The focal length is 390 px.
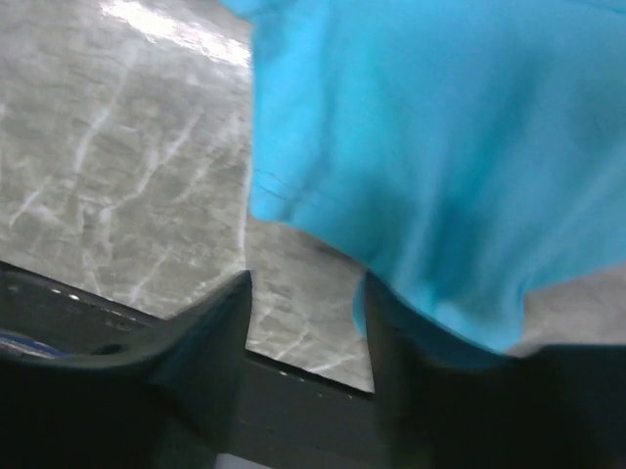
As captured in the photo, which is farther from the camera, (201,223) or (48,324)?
(48,324)

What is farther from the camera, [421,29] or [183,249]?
[183,249]

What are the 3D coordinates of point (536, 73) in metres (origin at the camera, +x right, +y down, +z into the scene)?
(0.068, -0.050, 0.120)

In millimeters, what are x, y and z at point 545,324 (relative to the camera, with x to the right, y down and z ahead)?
(104, 43, 176)

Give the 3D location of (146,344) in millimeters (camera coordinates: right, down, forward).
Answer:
(-35, 23, 78)

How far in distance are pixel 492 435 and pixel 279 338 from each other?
180 millimetres

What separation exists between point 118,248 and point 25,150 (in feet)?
0.196

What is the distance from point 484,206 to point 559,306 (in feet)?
0.211

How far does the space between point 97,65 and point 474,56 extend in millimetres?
136

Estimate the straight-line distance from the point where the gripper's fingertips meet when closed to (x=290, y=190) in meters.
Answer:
0.036

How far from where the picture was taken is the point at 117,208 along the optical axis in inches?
7.20

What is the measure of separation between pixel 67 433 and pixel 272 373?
194mm

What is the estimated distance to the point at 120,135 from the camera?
0.160m

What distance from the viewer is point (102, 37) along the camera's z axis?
0.139 meters

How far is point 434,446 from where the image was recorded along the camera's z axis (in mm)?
62

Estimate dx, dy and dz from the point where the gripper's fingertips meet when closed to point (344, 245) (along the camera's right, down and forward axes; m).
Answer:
(0.016, -0.013, 0.020)

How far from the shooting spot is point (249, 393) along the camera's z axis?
0.246 metres

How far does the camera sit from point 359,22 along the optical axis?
0.392 feet

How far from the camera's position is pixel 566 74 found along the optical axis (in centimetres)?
11.9

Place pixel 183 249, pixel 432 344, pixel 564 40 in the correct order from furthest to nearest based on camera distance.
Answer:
pixel 183 249 > pixel 564 40 > pixel 432 344

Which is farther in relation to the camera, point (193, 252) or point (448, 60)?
point (193, 252)

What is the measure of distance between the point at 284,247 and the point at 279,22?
0.093 meters

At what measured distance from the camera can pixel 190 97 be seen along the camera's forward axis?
14.6cm

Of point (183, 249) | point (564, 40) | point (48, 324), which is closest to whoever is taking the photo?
point (564, 40)

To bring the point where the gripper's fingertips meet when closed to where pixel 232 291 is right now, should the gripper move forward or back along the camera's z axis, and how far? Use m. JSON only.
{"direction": "back", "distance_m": 0.033}

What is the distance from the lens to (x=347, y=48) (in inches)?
4.89

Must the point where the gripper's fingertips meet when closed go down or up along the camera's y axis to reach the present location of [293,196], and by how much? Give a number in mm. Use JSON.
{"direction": "up", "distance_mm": 33}
